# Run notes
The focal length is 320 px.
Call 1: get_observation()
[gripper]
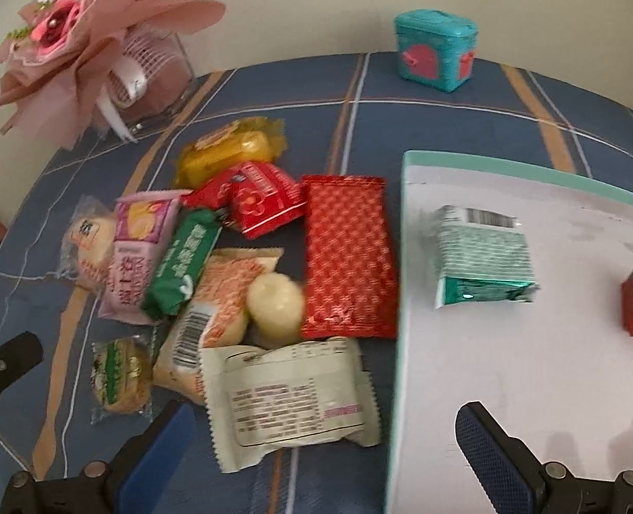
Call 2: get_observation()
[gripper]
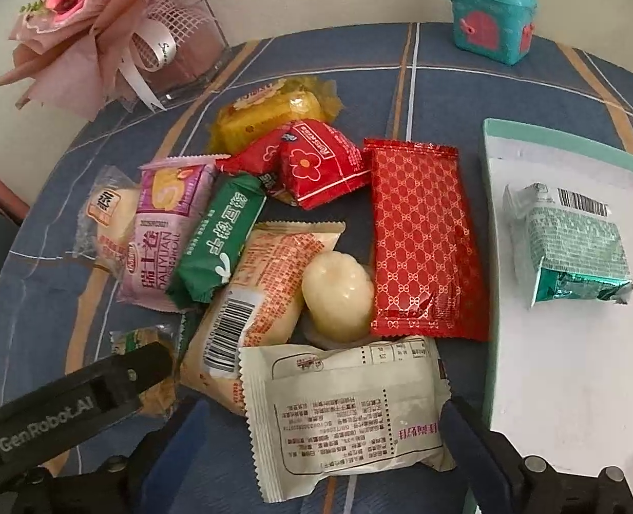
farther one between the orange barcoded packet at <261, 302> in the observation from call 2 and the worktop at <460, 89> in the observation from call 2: The worktop
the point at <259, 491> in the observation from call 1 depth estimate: 13.7 centimetres
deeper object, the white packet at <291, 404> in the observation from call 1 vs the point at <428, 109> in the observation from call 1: The point at <428, 109> in the observation from call 1
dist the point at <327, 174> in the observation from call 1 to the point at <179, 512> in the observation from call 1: 26.5 centimetres
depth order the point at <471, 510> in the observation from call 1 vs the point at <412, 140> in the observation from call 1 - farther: The point at <412, 140> in the observation from call 1
